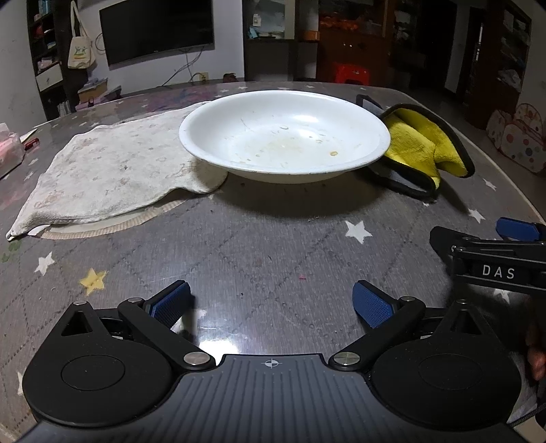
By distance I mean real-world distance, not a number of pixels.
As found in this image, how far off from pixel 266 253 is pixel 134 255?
0.332 ft

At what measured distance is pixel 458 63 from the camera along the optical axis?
2.976 m

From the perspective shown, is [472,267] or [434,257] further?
[434,257]

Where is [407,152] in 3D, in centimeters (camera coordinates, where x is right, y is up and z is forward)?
(15.2, 8.0, 24.9)

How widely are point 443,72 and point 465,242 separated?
526.3 centimetres

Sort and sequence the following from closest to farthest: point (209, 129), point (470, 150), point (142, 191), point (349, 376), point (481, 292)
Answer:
point (349, 376), point (481, 292), point (142, 191), point (209, 129), point (470, 150)

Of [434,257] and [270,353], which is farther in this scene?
[434,257]

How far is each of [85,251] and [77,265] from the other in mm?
15

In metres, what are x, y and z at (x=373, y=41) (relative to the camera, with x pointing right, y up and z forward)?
(0.948, 1.702, 1.784)

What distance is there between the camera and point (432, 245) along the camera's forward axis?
167 mm

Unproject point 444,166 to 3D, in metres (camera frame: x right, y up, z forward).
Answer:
(0.174, 0.057, 0.208)

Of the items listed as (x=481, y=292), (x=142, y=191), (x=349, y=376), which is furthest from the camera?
(x=142, y=191)

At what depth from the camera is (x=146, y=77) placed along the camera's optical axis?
1.890 metres

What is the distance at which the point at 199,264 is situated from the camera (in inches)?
6.70

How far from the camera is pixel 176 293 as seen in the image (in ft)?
0.386

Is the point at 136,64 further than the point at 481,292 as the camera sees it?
Yes

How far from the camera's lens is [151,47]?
1.661 m

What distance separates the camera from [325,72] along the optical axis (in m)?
1.927

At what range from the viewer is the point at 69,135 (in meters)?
0.381

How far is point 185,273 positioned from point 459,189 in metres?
0.302

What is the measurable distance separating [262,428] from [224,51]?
240.5cm

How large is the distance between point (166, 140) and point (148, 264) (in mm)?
216

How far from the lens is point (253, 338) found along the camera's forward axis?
13.4cm
